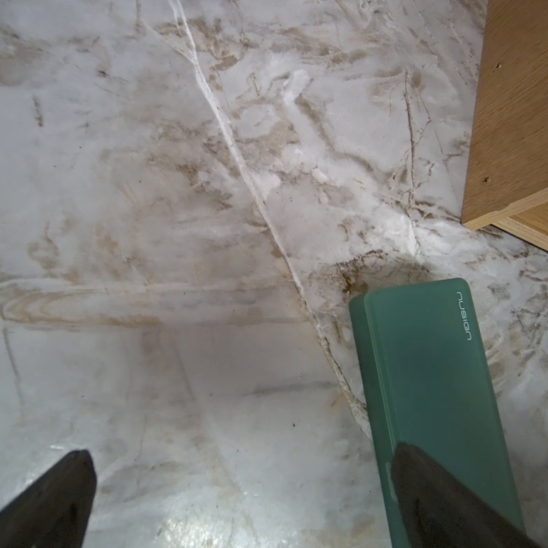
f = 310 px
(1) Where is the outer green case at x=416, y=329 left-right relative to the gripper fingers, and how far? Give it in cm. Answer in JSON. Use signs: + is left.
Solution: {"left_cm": -9.6}
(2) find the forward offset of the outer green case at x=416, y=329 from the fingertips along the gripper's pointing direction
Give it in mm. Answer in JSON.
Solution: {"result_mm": 83}
